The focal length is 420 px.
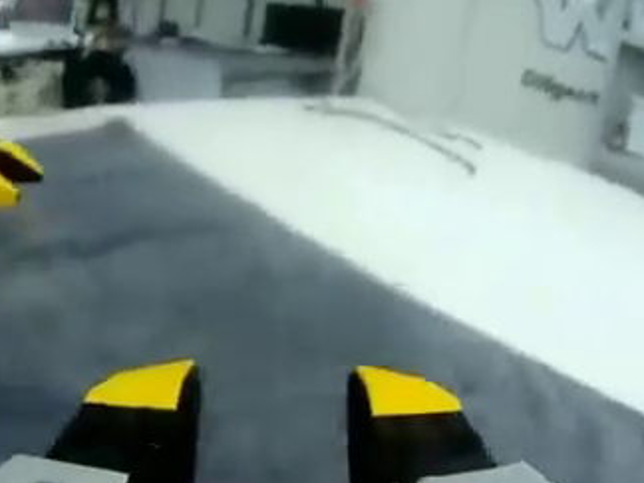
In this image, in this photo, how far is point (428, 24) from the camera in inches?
99.00

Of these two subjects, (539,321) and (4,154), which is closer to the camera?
(4,154)

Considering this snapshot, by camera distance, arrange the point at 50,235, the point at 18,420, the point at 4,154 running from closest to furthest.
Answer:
the point at 18,420
the point at 4,154
the point at 50,235

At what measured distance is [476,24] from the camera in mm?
2419

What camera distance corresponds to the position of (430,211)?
480mm

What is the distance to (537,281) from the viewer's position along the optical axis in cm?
36.6

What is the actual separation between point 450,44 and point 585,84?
945 mm

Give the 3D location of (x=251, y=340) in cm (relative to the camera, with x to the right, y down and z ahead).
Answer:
(-3.9, 5.8, 24.0)

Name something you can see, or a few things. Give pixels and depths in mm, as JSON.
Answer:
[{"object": "towel", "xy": [175, 279], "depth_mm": 276}]

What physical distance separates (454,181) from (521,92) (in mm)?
2265

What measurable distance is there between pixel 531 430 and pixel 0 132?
68.5cm

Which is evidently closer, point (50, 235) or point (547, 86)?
point (50, 235)

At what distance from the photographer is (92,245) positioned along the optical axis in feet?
0.940

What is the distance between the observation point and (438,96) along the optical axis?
267.7cm

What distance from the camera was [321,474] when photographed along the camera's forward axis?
16.9 centimetres

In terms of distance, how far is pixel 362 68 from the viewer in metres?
2.880

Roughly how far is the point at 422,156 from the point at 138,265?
557 mm

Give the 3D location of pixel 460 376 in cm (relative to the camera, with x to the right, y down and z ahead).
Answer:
(8.5, 8.3, 23.9)
